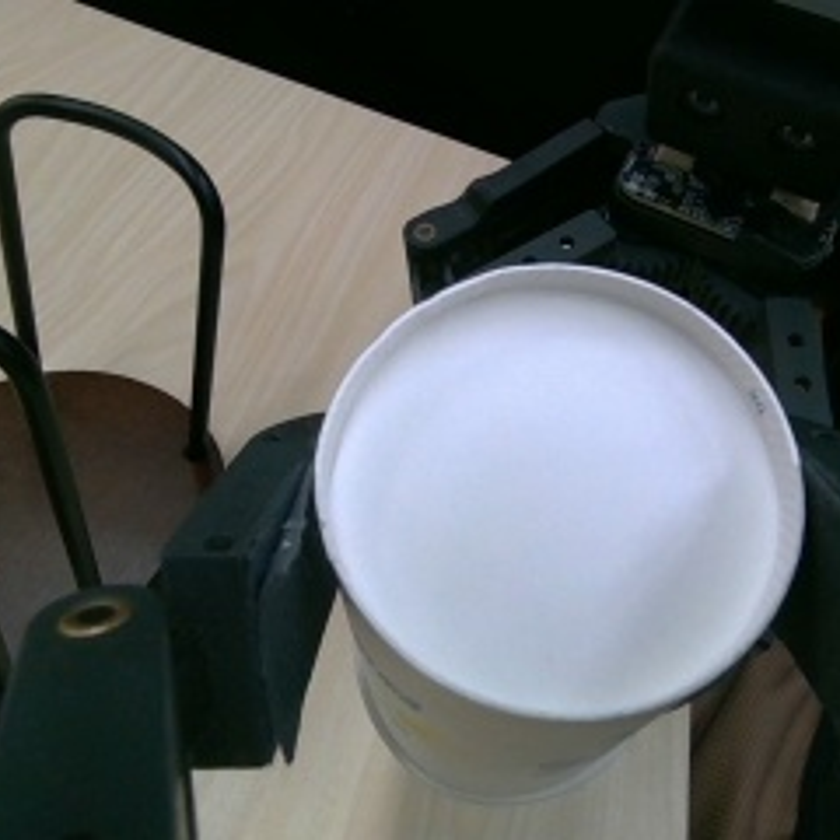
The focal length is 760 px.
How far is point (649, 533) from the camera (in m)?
0.081
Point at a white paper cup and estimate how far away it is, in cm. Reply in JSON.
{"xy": [558, 488], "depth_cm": 8.2}
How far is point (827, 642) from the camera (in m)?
0.081
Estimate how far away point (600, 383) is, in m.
0.087
